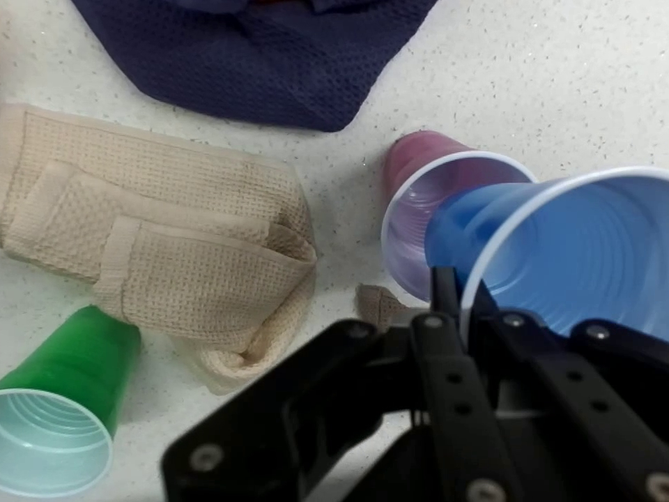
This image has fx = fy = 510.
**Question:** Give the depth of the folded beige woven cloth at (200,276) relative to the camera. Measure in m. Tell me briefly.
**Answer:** I'd estimate 0.349 metres.

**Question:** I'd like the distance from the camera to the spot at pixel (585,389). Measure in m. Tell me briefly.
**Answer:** The spot at pixel (585,389) sits about 0.091 metres away.

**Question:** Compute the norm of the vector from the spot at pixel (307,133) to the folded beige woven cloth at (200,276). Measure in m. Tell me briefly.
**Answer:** Around 0.125 metres, point to point.

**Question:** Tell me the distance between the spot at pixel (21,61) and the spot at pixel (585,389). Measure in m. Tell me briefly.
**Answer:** 0.380 metres or so.

